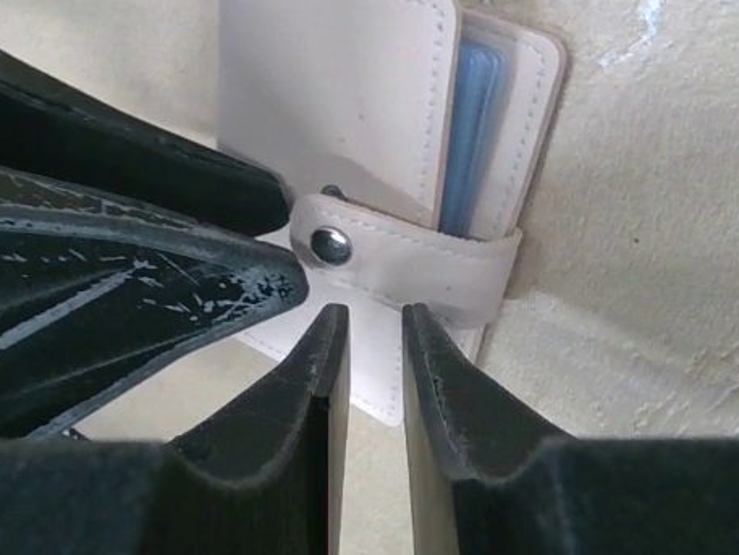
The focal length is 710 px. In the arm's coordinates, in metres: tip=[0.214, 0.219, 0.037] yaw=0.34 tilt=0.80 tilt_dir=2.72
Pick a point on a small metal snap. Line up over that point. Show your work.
Small metal snap: pixel (332, 249)
Spot straight below the gripper: (450, 269)
Offset right in the picture ≈ -0.016 m
Offset up in the picture ≈ 0.010 m
Picture right, in the arm's axes = (cos(yaw), sin(yaw)) = (cos(0.34), sin(0.34)) = (0.943, 0.333)
Picture up, in the arm's axes = (-sin(yaw), cos(yaw)) = (-0.333, 0.943)
Move = offset right · picture right + offset up · picture up = -0.016 · (0.943, 0.333) + 0.010 · (-0.333, 0.943) = (-0.018, 0.004) m
Goal = tip + move = (0.214, 0.219) + (-0.018, 0.004) = (0.196, 0.223) m
Distance to move = √((-0.018)² + 0.004²) = 0.018 m
Already lined up (within 0.02 m)? 0.018 < 0.02, so yes
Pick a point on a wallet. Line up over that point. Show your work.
Wallet: pixel (346, 42)
Spot straight below the gripper: (450, 269)
Offset right in the picture ≈ -0.013 m
Offset up in the picture ≈ 0.054 m
Picture right, in the arm's axes = (cos(yaw), sin(yaw)) = (cos(0.34), sin(0.34)) = (0.943, 0.333)
Picture up, in the arm's axes = (-sin(yaw), cos(yaw)) = (-0.333, 0.943)
Move = offset right · picture right + offset up · picture up = -0.013 · (0.943, 0.333) + 0.054 · (-0.333, 0.943) = (-0.030, 0.047) m
Goal = tip + move = (0.214, 0.219) + (-0.030, 0.047) = (0.184, 0.266) m
Distance to move = √((-0.030)² + 0.047²) = 0.056 m
Already lined up (within 0.02 m)? 0.056 ≥ 0.02, so no
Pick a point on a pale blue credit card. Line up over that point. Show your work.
Pale blue credit card: pixel (481, 75)
Spot straight below the gripper: (450, 269)
Offset right in the picture ≈ 0.012 m
Offset up in the picture ≈ 0.050 m
Picture right, in the arm's axes = (cos(yaw), sin(yaw)) = (cos(0.34), sin(0.34)) = (0.943, 0.333)
Picture up, in the arm's axes = (-sin(yaw), cos(yaw)) = (-0.333, 0.943)
Move = offset right · picture right + offset up · picture up = 0.012 · (0.943, 0.333) + 0.050 · (-0.333, 0.943) = (-0.005, 0.051) m
Goal = tip + move = (0.214, 0.219) + (-0.005, 0.051) = (0.209, 0.270) m
Distance to move = √((-0.005)² + 0.051²) = 0.051 m
Already lined up (within 0.02 m)? 0.051 ≥ 0.02, so no
